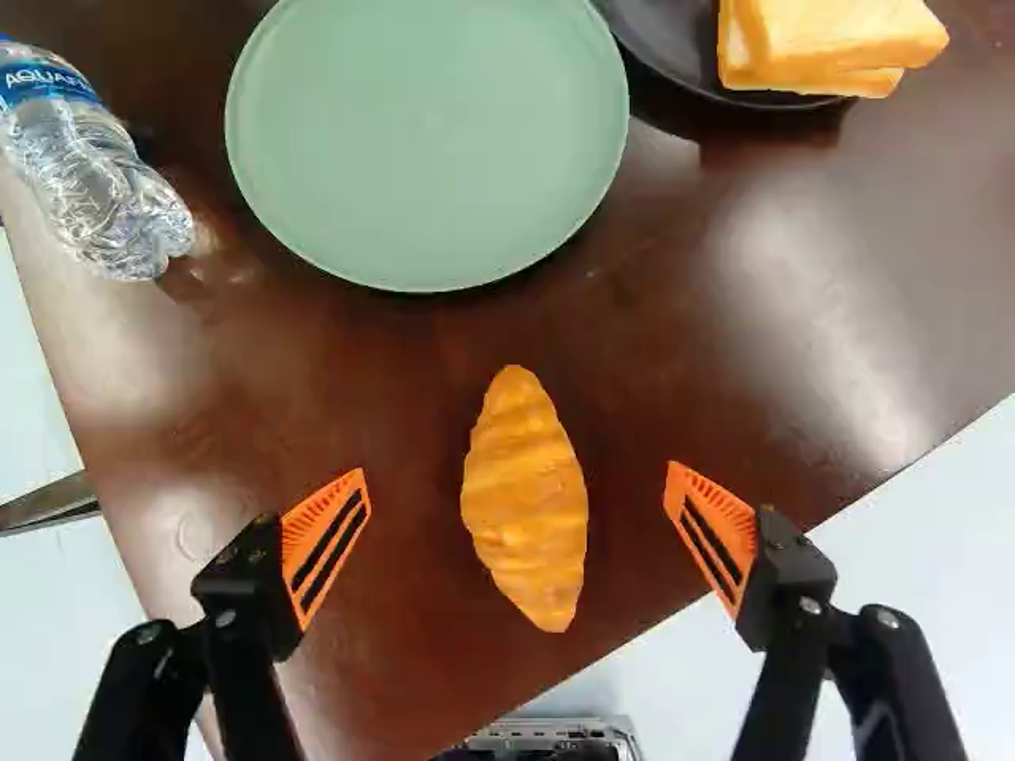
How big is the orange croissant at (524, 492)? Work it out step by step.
True size ≈ 12.6 cm
Edge pixels: (524, 368), (524, 612)
Size in the image = 612 − 368 = 244 px
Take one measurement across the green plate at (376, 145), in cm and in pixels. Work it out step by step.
True size ≈ 24.6 cm
Edge pixels: (227, 145), (622, 145)
Size in the image = 622 − 227 = 395 px
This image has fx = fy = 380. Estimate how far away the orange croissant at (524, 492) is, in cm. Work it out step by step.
Distance = focal length × true size ÷ size in the image = 380 × 12.6 ÷ 244 = 19.6 cm
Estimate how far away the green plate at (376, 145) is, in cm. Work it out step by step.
Distance = focal length × true size ÷ size in the image = 380 × 24.6 ÷ 395 = 23.7 cm
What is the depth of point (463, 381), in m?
0.24
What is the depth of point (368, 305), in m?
0.24
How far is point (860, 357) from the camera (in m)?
0.24
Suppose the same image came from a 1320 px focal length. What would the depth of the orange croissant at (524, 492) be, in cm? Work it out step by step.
Distance = focal length × true size ÷ size in the image = 1320 × 12.6 ÷ 244 = 68.2 cm
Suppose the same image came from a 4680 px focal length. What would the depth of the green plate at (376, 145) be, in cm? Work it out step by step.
Distance = focal length × true size ÷ size in the image = 4680 × 24.6 ÷ 395 = 291.5 cm
